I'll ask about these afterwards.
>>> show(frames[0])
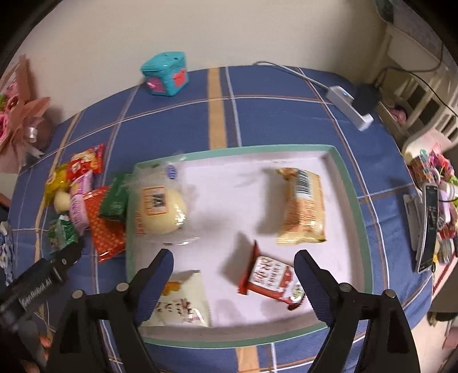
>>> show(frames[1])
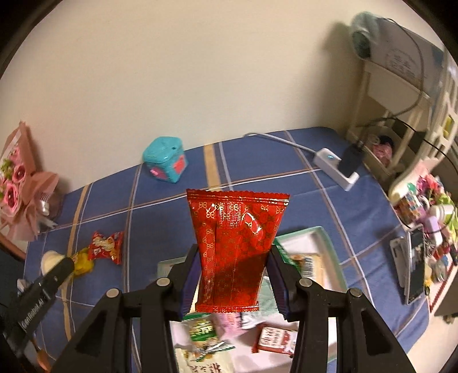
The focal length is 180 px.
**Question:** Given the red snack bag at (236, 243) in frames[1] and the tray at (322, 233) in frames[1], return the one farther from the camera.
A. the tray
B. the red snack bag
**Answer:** A

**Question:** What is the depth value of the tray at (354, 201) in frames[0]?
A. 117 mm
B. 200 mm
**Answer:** B

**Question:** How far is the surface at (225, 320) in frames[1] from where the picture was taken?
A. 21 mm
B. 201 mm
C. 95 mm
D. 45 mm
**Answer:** B

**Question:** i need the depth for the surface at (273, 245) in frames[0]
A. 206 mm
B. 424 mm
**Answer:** A

